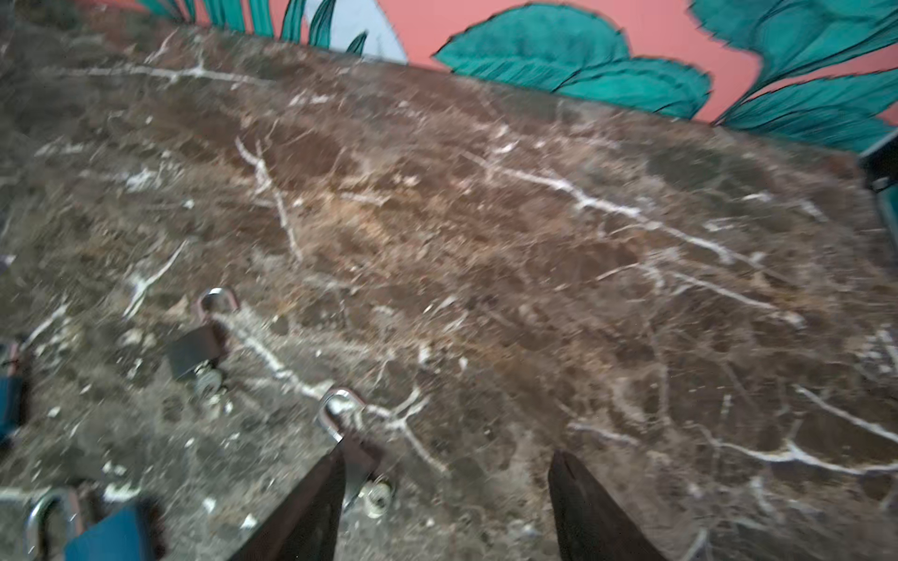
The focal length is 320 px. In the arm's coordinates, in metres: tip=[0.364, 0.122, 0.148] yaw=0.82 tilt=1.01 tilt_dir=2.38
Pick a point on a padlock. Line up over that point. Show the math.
Padlock: pixel (194, 353)
Where the gripper would land: (438, 483)
Offset right in the picture ≈ -0.174 m
Offset up in the picture ≈ 0.077 m
Picture right, in the arm's axes = (cos(yaw), sin(yaw)) = (cos(0.82), sin(0.82)) = (0.682, 0.731)
Picture up, in the arm's axes = (-sin(yaw), cos(yaw)) = (-0.731, 0.682)
Move = offset right * picture right + offset up * picture up = -0.174 * (0.682, 0.731) + 0.077 * (-0.731, 0.682) = (-0.175, -0.075) m
Target = tip + move = (0.364, 0.122) + (-0.175, -0.075) = (0.189, 0.047) m
Distance to move = sqrt((-0.175)^2 + (-0.075)^2) = 0.190 m
Lined up already (within 0.02 m)? 0.190 >= 0.02, so no
